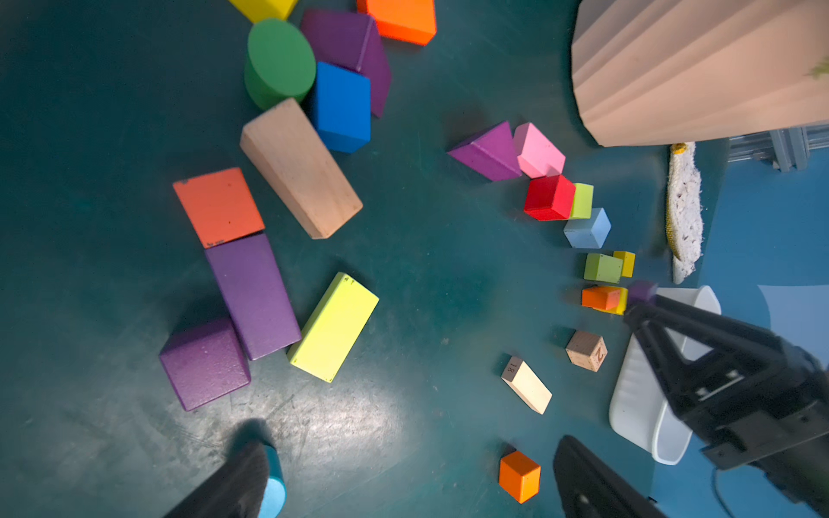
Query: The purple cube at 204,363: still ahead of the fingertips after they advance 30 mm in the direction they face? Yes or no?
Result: Yes.
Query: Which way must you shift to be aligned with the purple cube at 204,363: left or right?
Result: left
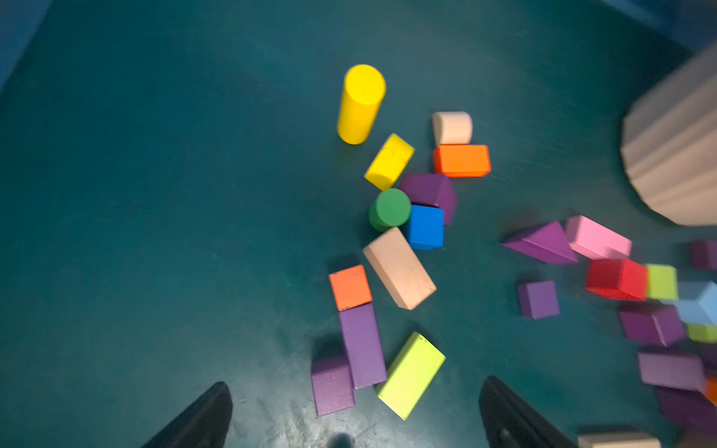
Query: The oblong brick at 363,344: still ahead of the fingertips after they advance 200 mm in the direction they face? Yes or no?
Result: No.
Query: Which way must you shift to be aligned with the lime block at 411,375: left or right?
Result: right
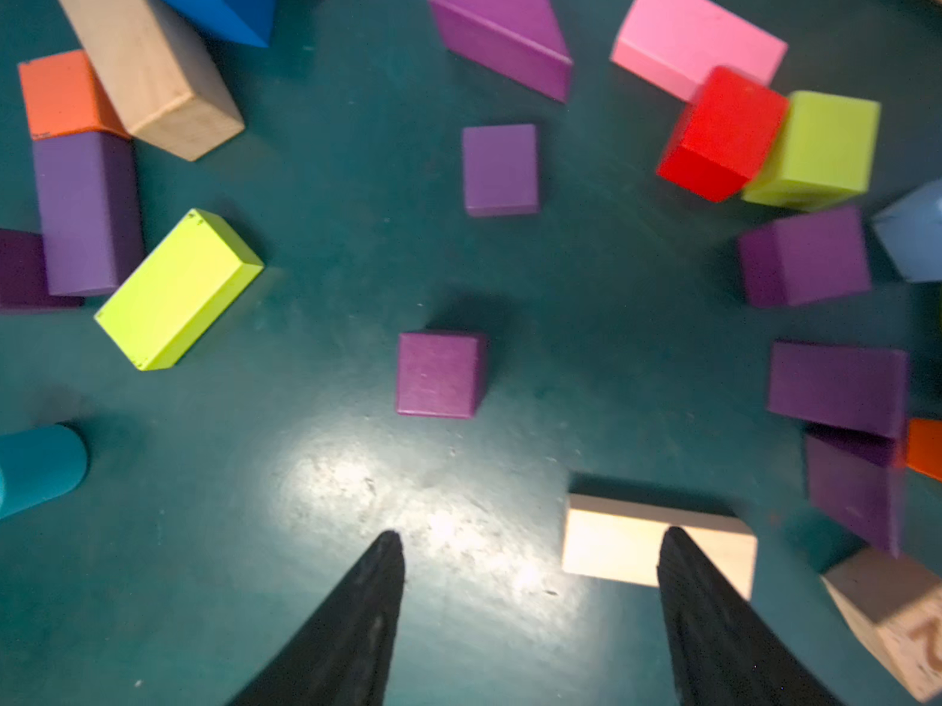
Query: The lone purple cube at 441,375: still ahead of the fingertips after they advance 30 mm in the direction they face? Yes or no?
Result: Yes.
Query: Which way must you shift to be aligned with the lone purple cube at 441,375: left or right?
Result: left
